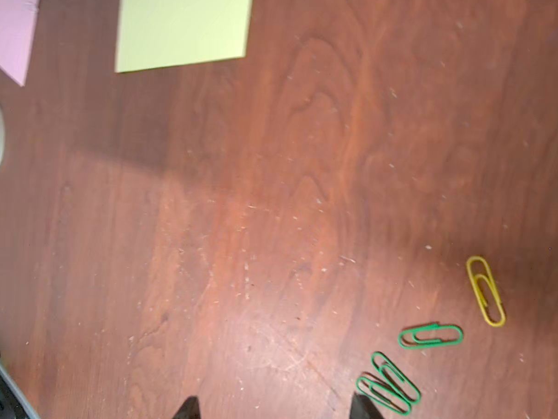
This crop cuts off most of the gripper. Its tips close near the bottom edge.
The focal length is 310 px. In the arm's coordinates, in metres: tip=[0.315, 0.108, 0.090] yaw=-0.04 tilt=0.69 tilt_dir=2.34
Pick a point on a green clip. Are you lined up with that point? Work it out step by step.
Green clip: at (412, 342)
Going straight down, the gripper lands at: (359, 339)
Offset right in the picture: about 0.027 m
Offset up in the picture: about 0.003 m
Picture right, in the arm's axes = (cos(yaw), sin(yaw)) = (cos(-0.04), sin(-0.04)) = (0.999, -0.040)
Picture up, in the arm's axes = (-sin(yaw), cos(yaw)) = (0.040, 0.999)
Move = offset right * picture right + offset up * picture up = 0.027 * (0.999, -0.040) + 0.003 * (0.040, 0.999) = (0.027, 0.002) m
New position = tip + move = (0.315, 0.108) + (0.027, 0.002) = (0.342, 0.110) m
Distance to move = sqrt(0.027^2 + 0.002^2) = 0.027 m
Lined up (within 0.02 m)? 0.027 >= 0.02, so no
